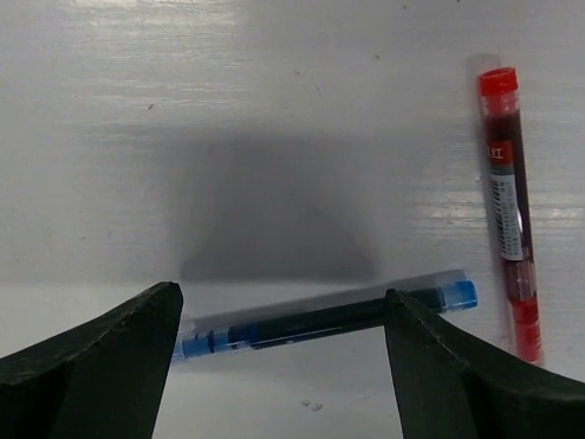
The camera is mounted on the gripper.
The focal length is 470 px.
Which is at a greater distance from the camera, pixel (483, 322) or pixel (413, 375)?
pixel (483, 322)

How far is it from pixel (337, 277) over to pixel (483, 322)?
0.057 m

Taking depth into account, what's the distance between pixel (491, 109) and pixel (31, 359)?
0.127 m

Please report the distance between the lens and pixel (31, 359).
0.085 m

